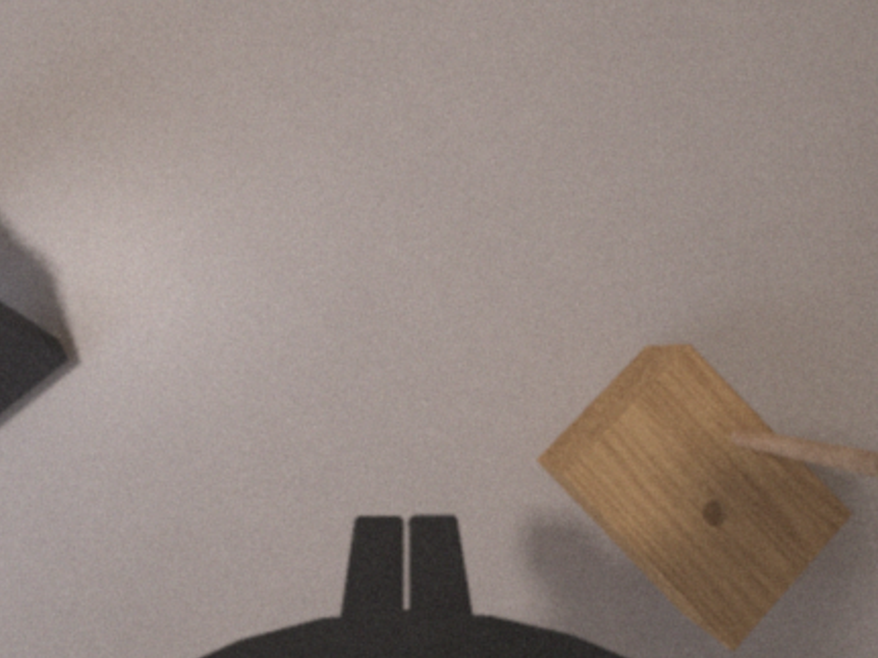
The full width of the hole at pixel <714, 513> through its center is 0.3 in.
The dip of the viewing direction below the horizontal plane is 82 deg.
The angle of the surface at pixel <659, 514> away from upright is 90 deg.
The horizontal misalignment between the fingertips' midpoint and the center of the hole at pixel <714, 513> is 4.5 in.
